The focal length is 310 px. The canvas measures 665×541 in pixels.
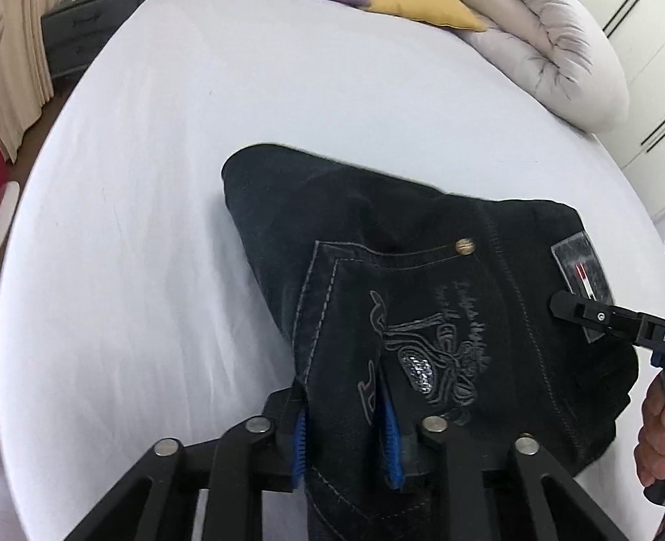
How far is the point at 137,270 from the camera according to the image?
15.3 centimetres

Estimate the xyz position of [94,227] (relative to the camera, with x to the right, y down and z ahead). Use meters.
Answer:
(-0.158, -0.032, 0.158)

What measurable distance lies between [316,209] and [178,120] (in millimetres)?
188

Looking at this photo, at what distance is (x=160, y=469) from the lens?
55mm

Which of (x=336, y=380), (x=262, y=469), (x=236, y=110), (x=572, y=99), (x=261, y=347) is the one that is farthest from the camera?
(x=572, y=99)

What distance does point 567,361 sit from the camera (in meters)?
0.159

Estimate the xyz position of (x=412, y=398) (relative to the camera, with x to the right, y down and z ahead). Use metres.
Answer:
(0.027, 0.044, 0.097)

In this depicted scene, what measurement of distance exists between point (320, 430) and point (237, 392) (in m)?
0.054

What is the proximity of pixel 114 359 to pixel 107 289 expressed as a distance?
0.137 ft

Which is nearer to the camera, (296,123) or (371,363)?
(371,363)

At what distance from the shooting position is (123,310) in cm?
13.9

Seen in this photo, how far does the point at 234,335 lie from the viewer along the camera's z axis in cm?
15.0

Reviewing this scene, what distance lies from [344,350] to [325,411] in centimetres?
2.5

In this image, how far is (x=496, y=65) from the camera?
2.166 ft

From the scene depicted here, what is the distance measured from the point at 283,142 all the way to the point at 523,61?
0.826 m

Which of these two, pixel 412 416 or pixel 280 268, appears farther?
pixel 280 268

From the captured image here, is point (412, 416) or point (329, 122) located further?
point (329, 122)

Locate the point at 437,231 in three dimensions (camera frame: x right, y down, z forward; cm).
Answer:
(6.1, -2.4, 17.3)

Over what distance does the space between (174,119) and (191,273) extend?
6.66 inches

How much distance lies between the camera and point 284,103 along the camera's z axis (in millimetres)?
277

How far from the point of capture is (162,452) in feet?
0.205

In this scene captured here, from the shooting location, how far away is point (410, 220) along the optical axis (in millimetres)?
172

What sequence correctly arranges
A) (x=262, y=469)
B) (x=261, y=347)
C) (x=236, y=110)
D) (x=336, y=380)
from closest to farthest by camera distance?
(x=262, y=469)
(x=336, y=380)
(x=261, y=347)
(x=236, y=110)
